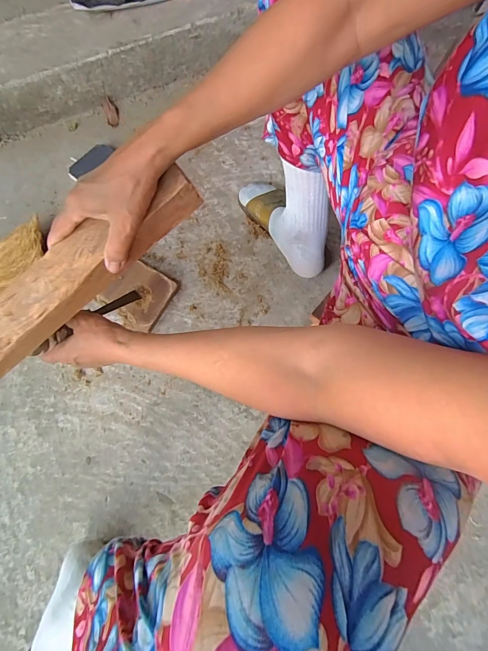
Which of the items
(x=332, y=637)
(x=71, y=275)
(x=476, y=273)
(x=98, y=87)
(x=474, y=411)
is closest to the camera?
(x=332, y=637)

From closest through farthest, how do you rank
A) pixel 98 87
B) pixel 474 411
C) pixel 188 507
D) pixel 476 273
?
pixel 474 411, pixel 476 273, pixel 188 507, pixel 98 87

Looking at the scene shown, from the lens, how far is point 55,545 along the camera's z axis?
1.639ft

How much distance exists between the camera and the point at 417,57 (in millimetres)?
381

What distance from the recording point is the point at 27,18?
22.71 inches

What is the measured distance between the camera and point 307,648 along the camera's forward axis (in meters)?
0.153

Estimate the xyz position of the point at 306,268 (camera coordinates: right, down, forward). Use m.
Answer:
(0.102, -0.098, 0.593)

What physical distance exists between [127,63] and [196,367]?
0.650 meters

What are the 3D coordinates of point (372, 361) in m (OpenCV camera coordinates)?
(0.083, 0.022, 0.240)

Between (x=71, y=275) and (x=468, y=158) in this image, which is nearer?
(x=468, y=158)

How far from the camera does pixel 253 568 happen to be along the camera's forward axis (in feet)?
0.563

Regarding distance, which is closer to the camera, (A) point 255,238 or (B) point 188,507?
(B) point 188,507

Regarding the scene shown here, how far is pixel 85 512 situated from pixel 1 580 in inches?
5.09

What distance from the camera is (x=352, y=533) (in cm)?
18.9

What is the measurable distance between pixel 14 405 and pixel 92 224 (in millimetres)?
369

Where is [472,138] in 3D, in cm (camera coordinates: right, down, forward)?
(14.3, -11.9, 22.4)

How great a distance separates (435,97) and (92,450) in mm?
587

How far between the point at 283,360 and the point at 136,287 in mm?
376

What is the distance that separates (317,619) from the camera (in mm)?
159

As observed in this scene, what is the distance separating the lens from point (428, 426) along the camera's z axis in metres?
0.205

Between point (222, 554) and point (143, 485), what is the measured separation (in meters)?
0.399

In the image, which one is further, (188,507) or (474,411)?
(188,507)

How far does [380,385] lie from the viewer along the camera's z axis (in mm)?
225
